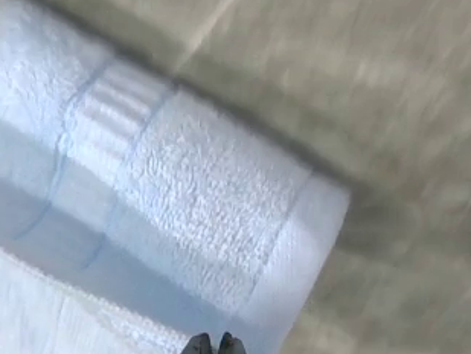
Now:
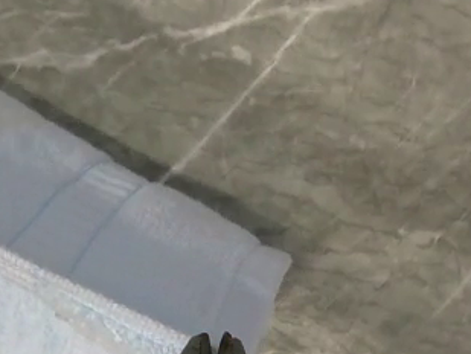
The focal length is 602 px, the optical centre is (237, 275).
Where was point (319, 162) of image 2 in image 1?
[317, 105]
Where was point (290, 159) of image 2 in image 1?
[279, 102]
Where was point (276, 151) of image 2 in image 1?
[261, 93]
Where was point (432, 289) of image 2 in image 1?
[465, 263]
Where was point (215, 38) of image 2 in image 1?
out of view
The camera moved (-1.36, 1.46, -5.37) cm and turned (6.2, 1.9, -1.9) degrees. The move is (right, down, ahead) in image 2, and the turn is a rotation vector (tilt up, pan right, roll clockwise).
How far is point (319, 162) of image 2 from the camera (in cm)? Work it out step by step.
Match in image 1: (317, 105)
Lens distortion: small
With the camera's turn undone = (317, 105) rotated by (-6.2, -1.9, 1.9) degrees = (299, 176)
Disparity in x = 299 - 319 = -20 px
Pixels from centre = 299 - 237 = 62 px
Depth = (focal length × move right - pixels from centre × move ahead) / disparity = (602 × (-1.36) - 62 × (-5.37)) / (-20) = (-818.72 - (-332.94)) / (-20) = -485.78 / (-20) = 24.3 cm
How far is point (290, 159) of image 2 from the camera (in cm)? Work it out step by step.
Match in image 1: (279, 102)
Lens distortion: small
With the camera's turn undone = (279, 102) rotated by (-6.2, -1.9, 1.9) degrees = (263, 172)
Disparity in x = 263 - 290 = -27 px
Pixels from centre = 263 - 237 = 26 px
Depth = (focal length × move right - pixels from centre × move ahead) / disparity = (602 × (-1.36) - 26 × (-5.37)) / (-27) = (-818.72 - (-139.62)) / (-27) = -679.1 / (-27) = 25.2 cm
